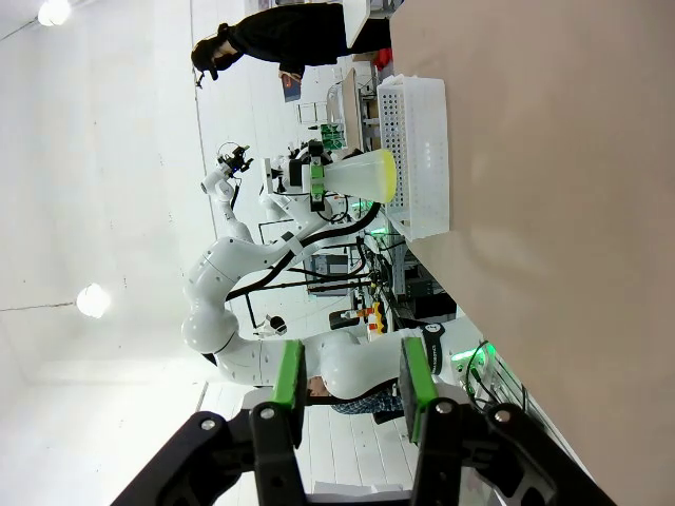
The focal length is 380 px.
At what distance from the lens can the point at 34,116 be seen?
3557mm

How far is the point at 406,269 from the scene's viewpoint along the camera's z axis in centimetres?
199.1

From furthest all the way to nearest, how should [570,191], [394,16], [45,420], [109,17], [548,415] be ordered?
[109,17] > [45,420] > [394,16] > [548,415] > [570,191]

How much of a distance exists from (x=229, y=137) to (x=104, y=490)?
3.882m

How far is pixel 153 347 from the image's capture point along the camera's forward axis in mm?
4355

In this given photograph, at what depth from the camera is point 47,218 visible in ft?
13.081

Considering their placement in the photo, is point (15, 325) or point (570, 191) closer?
point (570, 191)

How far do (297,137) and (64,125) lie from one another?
304.7 centimetres

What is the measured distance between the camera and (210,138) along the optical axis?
13.682ft

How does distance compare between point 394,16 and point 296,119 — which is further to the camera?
point 296,119

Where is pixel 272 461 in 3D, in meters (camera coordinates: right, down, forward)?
(-0.017, 0.051, 0.085)

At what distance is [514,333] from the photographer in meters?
0.459

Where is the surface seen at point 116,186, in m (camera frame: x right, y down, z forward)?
(-2.752, -0.895, 4.110)

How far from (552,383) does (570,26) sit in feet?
1.215

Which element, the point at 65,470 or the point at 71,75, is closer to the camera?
the point at 65,470

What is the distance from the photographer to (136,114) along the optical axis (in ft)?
12.816

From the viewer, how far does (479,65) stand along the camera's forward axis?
0.445 metres

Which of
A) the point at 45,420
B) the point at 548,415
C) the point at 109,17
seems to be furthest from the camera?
the point at 109,17

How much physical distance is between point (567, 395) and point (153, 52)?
492.0 cm

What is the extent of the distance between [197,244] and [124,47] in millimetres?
2682

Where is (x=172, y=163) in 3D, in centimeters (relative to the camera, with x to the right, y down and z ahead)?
(-199.7, -113.2, 418.3)

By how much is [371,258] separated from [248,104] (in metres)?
2.870

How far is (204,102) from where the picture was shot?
4.019 m
